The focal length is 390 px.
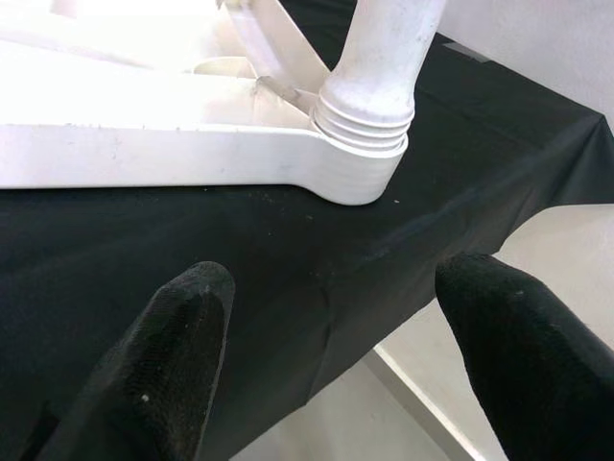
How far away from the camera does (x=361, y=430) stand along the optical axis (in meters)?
0.831

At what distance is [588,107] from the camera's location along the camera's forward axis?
517 mm

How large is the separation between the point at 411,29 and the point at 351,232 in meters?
0.126

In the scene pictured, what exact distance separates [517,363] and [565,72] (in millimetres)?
595

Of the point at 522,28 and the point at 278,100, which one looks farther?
the point at 522,28

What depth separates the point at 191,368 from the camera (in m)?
0.071

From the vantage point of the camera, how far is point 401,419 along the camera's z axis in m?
0.861

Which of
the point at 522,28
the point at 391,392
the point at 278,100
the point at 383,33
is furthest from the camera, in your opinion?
the point at 391,392

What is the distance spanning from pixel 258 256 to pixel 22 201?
13.8 cm

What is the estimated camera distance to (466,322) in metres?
0.086

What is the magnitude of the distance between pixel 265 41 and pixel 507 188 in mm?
274

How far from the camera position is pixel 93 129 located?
21.1 cm

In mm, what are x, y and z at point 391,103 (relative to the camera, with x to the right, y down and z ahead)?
(49, -76, 238)

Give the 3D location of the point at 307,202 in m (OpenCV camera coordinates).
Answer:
(-0.003, -0.019, 0.277)

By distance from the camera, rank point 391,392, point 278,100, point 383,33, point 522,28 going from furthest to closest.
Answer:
point 391,392, point 522,28, point 278,100, point 383,33

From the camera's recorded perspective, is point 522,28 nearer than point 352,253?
No

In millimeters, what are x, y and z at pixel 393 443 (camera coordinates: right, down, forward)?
(173, 450, 825)

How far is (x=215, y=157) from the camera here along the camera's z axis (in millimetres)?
248

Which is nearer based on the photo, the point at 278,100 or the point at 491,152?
the point at 278,100

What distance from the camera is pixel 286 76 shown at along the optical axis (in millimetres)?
353

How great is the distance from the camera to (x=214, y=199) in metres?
0.261

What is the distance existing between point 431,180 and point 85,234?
26.0 cm

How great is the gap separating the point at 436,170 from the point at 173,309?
31.7 centimetres
